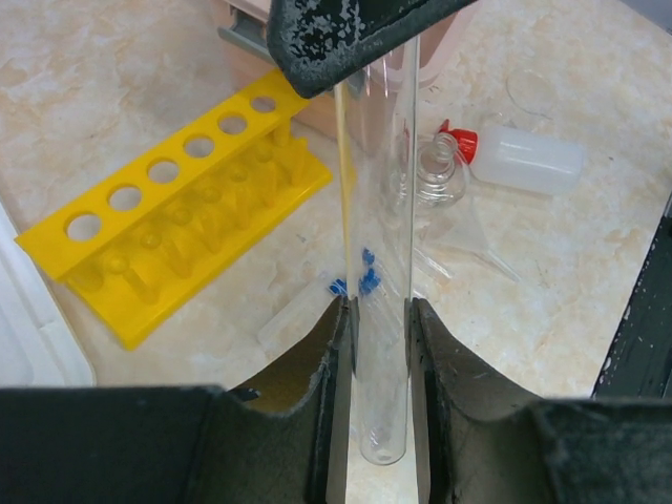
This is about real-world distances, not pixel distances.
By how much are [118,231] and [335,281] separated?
0.18 metres

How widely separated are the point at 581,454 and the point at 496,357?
0.41 m

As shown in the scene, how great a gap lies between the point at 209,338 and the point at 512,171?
0.33 metres

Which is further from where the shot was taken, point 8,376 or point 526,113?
point 526,113

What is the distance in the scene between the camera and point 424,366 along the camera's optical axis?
105 mm

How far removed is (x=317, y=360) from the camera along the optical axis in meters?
0.09

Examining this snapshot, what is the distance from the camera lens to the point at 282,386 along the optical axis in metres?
0.08

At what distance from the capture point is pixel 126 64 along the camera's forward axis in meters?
0.47

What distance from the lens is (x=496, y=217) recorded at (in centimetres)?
46.5

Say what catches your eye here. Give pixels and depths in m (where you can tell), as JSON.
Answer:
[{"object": "funnel", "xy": [466, 228], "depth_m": 0.456}, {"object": "long clear test tube", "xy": [381, 210]}]

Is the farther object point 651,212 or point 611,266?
point 651,212

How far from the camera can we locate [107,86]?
461mm

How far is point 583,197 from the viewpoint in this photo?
0.49 meters

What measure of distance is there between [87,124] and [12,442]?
1.565 ft

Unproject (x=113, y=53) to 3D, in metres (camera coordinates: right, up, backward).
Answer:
(-0.221, 0.200, -0.476)

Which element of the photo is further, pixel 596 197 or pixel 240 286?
pixel 596 197

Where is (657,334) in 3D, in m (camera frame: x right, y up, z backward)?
(0.334, -0.086, -0.436)

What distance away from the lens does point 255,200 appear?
1.385 ft
